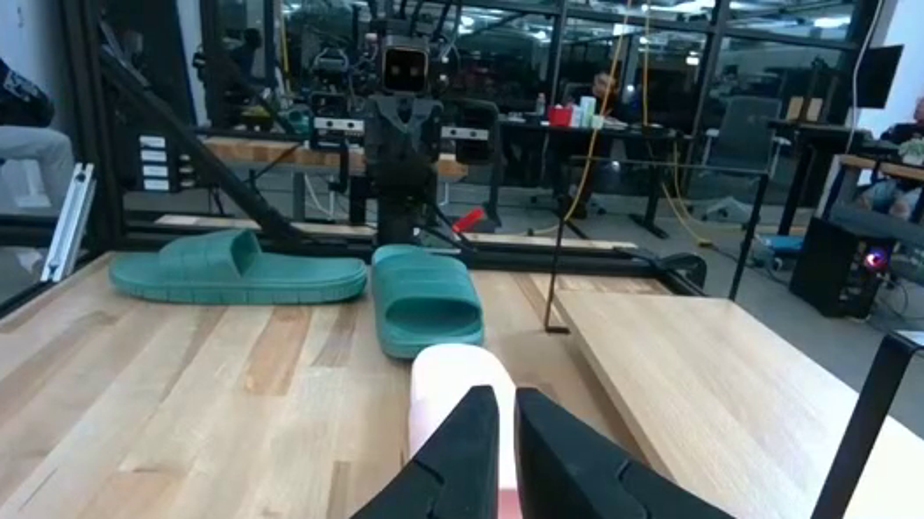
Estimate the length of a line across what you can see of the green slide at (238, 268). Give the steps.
True size ≈ 8.2 cm
Endpoints: (238, 230), (238, 304)
Size in pixels = 304 - 230 = 74 px
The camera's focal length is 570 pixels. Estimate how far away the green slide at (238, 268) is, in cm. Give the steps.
Depth = focal length * true size / size in pixels = 570 * 8.2 / 74 = 63.2 cm
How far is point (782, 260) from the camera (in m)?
3.815
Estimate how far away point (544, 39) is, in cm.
441.5
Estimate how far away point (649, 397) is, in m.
0.399
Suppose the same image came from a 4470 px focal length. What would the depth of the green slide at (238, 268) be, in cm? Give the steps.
Depth = focal length * true size / size in pixels = 4470 * 8.2 / 74 = 495.3 cm
